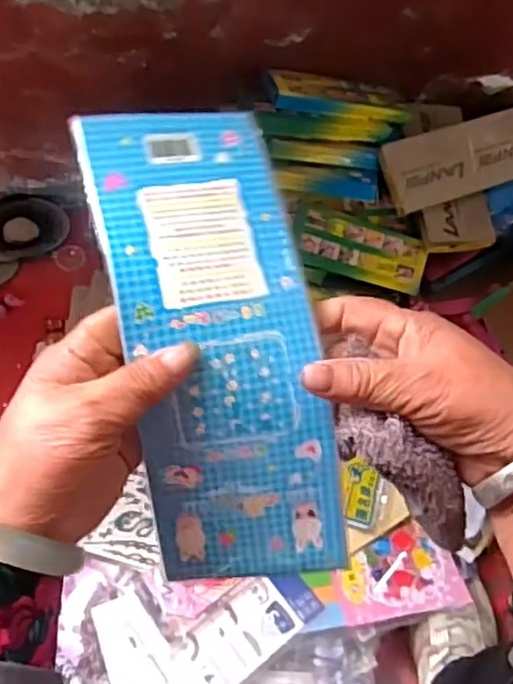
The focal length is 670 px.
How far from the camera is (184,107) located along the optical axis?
0.846 m

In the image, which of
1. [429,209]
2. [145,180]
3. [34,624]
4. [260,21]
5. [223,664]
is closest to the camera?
[34,624]

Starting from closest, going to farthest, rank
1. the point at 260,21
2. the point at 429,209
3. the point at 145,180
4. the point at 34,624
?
the point at 34,624 → the point at 145,180 → the point at 260,21 → the point at 429,209

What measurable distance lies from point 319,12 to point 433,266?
35.2 cm

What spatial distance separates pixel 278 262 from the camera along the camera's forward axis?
1.121 ft

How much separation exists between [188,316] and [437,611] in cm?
53.5

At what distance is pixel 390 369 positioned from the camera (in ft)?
1.018

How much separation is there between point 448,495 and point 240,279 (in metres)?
0.142

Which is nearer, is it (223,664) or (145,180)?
(145,180)

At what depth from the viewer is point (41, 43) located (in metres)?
0.742

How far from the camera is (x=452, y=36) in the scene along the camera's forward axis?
0.833 m

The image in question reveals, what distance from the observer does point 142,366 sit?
30.0cm

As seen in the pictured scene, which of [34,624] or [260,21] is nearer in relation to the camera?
[34,624]

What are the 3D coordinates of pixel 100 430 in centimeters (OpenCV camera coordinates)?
(-6.5, 3.7, 28.0)

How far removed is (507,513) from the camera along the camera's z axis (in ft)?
1.041

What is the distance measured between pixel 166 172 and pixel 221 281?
2.53 inches

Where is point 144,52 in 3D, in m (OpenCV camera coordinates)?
(-0.132, -0.341, 0.776)

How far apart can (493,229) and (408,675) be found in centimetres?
53.0

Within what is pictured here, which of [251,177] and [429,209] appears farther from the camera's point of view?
[429,209]

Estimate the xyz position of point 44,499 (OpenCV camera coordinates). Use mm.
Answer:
(-86, 64, 273)

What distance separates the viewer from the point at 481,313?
91.2 centimetres

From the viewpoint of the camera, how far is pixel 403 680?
73.6cm

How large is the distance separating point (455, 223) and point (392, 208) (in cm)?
8.3
